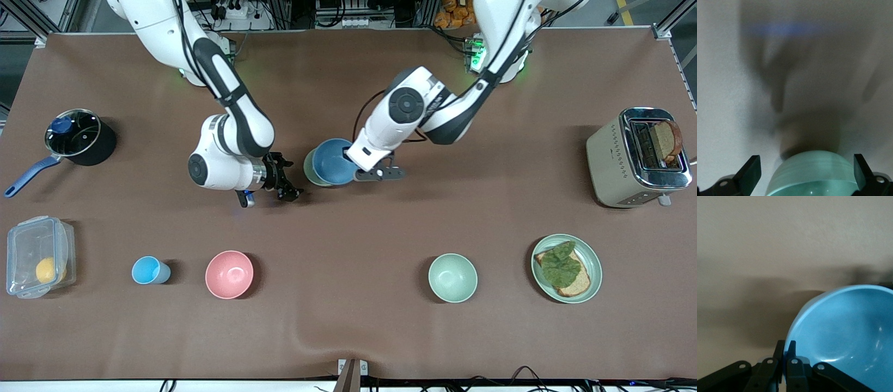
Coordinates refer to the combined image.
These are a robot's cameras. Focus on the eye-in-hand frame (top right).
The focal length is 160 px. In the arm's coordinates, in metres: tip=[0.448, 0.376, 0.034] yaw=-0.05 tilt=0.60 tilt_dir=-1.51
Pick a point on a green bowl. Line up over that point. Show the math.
Green bowl: at (809, 175)
Where the gripper would land: (806, 127)
Error right in the image ≈ 0.001 m
Error up in the image ≈ -0.012 m
Image right, in the arm's axes = (cos(yaw), sin(yaw)) = (cos(-0.05), sin(-0.05)) = (0.999, -0.050)
Image up, in the arm's axes = (-sin(yaw), cos(yaw)) = (0.050, 0.999)
Move = error right × image right + error up × image up = 0.001 × (0.999, -0.050) + (-0.012) × (0.050, 0.999) = (0.000, -0.012) m
Goal = tip + move = (0.448, 0.376) + (0.000, -0.012) = (0.448, 0.364) m
Distance to move = √(0.000² + (-0.012)²) = 0.012 m
Lined up already (within 0.02 m)? 0.012 < 0.02, so yes
